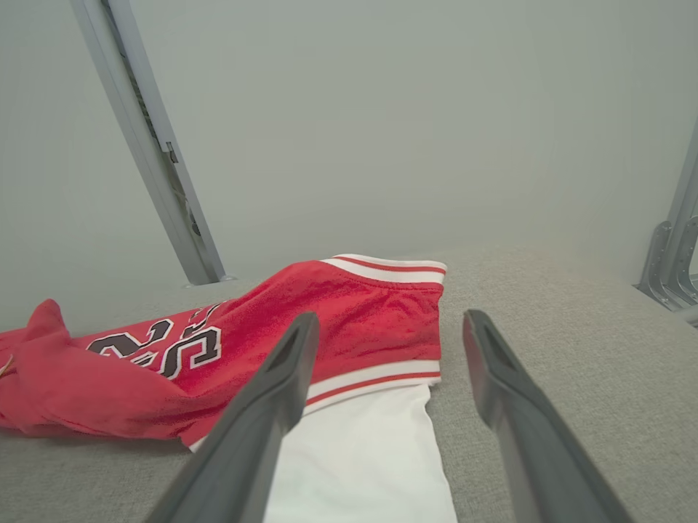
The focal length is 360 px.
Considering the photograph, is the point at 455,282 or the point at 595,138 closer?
the point at 455,282

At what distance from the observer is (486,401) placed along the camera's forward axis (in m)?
0.077

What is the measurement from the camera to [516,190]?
689 mm

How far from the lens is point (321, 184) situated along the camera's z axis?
0.680m

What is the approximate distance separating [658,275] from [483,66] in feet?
2.118

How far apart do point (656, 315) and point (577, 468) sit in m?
0.330

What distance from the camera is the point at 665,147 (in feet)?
2.140

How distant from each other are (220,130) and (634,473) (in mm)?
682

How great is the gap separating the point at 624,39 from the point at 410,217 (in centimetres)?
46.8

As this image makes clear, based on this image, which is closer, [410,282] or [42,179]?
[410,282]

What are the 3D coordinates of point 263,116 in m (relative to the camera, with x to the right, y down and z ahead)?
(-0.140, -0.239, 0.630)

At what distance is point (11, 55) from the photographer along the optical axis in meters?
0.575

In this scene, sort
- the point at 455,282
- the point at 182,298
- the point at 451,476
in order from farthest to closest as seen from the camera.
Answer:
the point at 182,298 → the point at 455,282 → the point at 451,476

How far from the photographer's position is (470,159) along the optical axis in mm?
664

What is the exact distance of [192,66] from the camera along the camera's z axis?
0.599 meters

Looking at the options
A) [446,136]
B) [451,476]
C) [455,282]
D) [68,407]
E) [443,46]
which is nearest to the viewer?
[451,476]

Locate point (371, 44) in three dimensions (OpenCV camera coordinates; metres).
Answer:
(0.036, -0.339, 0.587)

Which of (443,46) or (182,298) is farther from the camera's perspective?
(443,46)

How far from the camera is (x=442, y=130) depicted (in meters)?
0.642

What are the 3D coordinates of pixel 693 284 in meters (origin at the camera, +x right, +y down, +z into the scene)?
(0.816, 0.050, 0.762)

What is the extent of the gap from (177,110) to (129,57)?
0.093 metres

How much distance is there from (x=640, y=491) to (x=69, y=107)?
0.819m

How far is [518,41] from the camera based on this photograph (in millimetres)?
583
